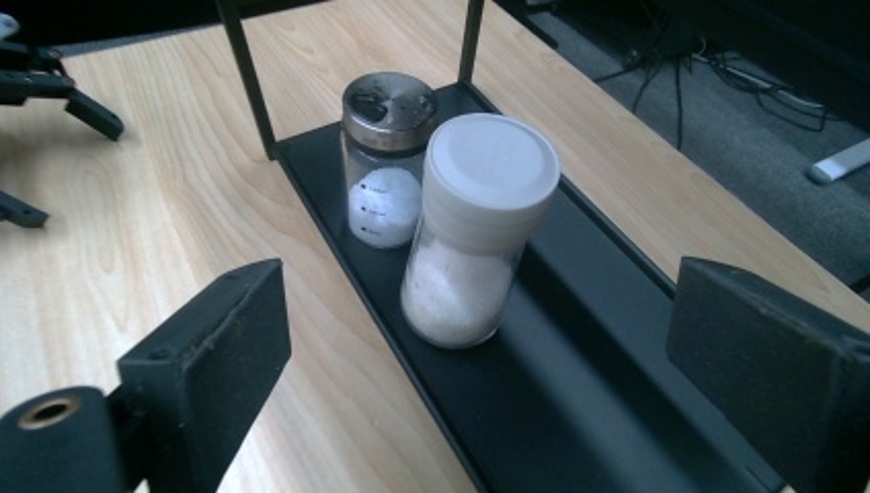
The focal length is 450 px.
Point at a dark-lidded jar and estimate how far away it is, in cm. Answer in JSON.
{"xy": [388, 99], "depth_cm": 25.1}
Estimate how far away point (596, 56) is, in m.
1.70
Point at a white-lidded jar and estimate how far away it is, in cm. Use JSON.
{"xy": [491, 171], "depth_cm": 18.1}
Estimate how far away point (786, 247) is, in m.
0.37
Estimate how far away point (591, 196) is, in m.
0.39
